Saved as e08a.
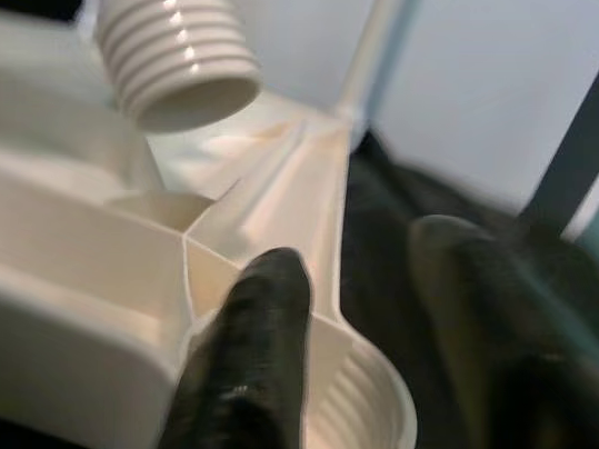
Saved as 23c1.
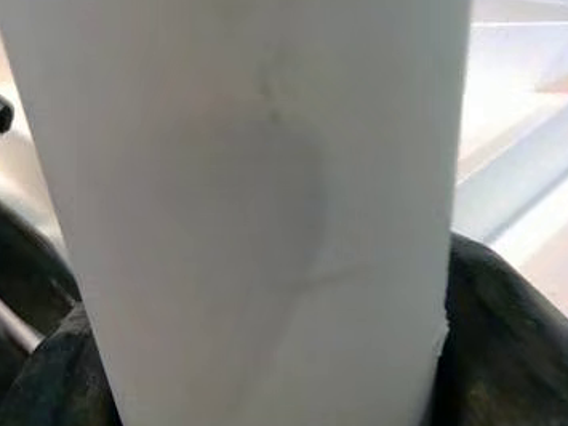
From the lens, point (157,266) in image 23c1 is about five centimetres away.
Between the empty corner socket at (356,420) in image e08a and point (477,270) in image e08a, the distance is six centimetres.
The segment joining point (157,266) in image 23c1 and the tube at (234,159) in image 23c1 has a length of one centimetre.
